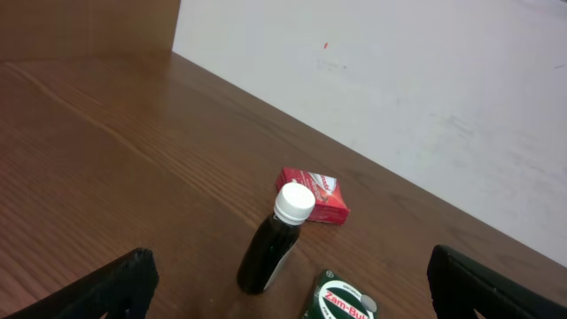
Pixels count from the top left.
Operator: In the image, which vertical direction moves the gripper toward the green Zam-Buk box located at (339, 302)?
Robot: down
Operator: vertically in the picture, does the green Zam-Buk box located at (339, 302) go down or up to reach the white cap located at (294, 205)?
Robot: up
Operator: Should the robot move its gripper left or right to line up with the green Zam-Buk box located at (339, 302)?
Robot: right
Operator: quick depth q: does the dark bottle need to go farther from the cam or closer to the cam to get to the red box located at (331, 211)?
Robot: farther
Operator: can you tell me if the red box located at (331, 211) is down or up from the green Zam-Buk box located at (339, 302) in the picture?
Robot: up
